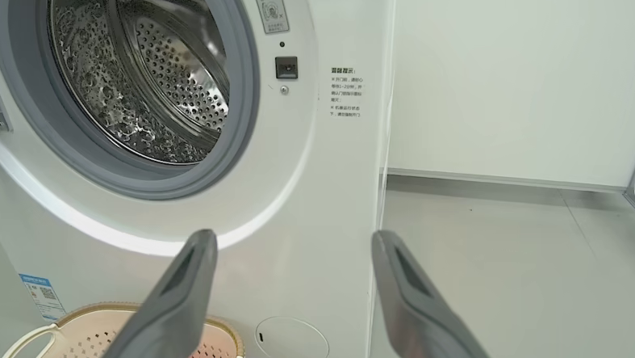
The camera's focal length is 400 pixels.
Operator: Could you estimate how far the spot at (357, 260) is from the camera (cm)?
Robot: That's 45.1 cm.
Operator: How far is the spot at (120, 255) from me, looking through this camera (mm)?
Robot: It's roughly 517 mm from the lens.
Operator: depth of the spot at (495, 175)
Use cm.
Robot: About 102.1 cm.
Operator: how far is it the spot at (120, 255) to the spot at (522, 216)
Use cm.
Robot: The distance is about 89.4 cm.
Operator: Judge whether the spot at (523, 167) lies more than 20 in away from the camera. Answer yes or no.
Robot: yes
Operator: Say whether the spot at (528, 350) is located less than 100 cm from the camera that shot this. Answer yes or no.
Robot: yes
